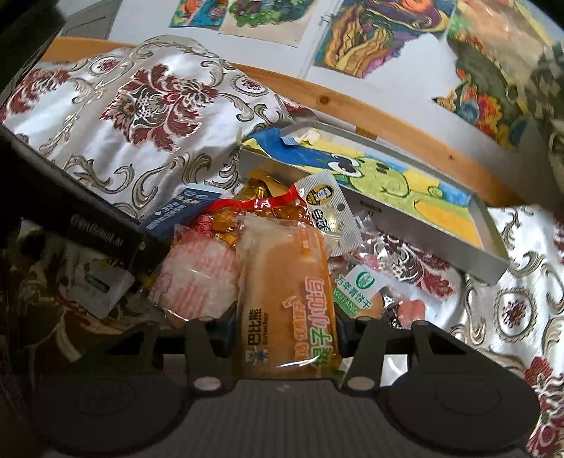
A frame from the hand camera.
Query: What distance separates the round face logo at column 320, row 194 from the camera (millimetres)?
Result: 240 millimetres.
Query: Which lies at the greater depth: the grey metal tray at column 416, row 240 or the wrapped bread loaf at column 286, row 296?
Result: The grey metal tray.
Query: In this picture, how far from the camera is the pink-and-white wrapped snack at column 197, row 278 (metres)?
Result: 0.161 metres.
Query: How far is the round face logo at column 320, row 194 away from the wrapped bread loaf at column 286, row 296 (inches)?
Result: 5.8 inches.
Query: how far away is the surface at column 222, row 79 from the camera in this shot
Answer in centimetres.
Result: 37.3 centimetres.
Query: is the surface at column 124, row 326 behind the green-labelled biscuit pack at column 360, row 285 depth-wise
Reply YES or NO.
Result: NO.
